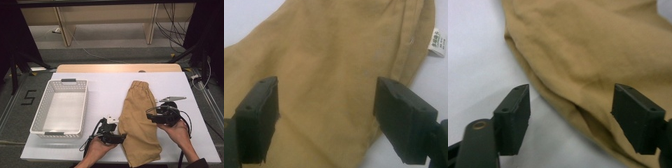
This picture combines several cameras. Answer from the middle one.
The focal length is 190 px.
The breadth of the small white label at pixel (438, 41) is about 15 mm.
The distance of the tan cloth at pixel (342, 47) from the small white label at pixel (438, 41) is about 95 mm.
